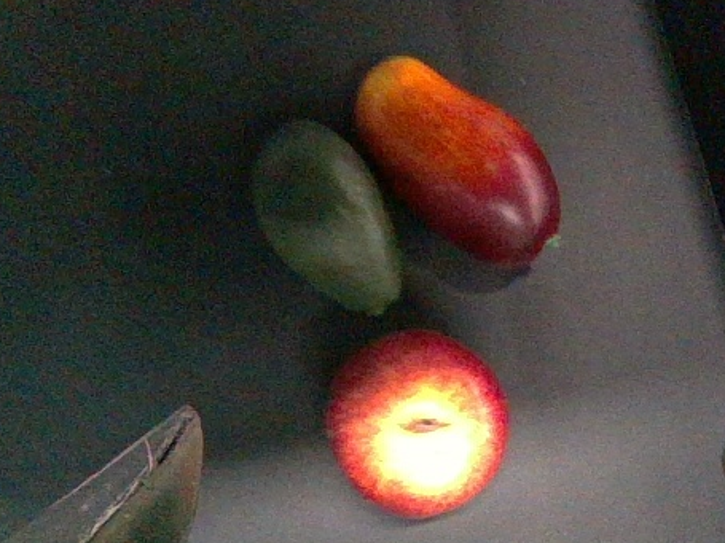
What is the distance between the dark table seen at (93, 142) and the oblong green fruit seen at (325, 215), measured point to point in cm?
14.4 centimetres
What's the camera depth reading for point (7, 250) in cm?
33.5 centimetres
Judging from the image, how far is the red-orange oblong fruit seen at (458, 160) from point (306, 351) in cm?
11.8 centimetres
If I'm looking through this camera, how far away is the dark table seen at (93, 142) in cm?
35.0 centimetres
